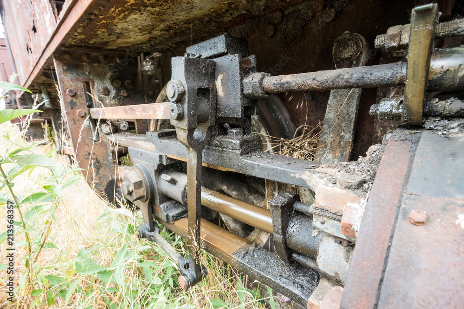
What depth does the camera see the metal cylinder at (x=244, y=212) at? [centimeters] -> 113.9 centimeters
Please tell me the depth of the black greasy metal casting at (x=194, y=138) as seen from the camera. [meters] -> 1.065 meters
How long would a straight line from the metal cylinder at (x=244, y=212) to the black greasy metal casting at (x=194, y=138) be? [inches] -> 14.0 inches
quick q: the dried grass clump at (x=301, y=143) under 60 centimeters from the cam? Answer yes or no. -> no
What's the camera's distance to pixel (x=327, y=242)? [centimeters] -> 80.8 centimeters
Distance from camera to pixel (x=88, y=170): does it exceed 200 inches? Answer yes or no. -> no
